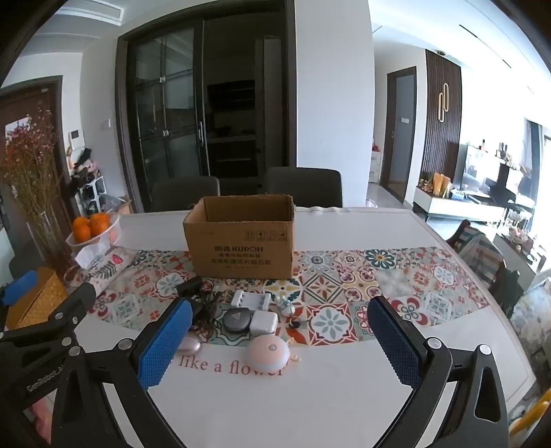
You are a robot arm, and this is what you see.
Question: Depth estimate for the spot at pixel (221,142), please. Use metres.
Answer: 2.57 m

Question: Is the distance from the camera to the spot at pixel (239,397) smaller than the distance from the camera to the spot at pixel (232,261)?
Answer: Yes

Question: From the spot at pixel (221,142), how far is the spot at pixel (232,261), in metres?
Answer: 2.58 m

Question: From where the camera sits, does the spot at pixel (299,158) lie nearer than the spot at pixel (131,315)?
Answer: No

Question: Along the viewing direction, how far away is the spot at pixel (307,91), in metres?
Answer: 1.26 m

Question: What's the range from the camera to the spot at pixel (173,91), in metres?
Answer: 1.31 m

Question: Distance, the spot at pixel (239,397) to the spot at pixel (173,91), in metres?
Answer: 1.98 m

Question: How far would I have to move to get from the spot at pixel (131,315) to the spot at pixel (307,91) in a straight line, in metres?
Answer: 1.61 m

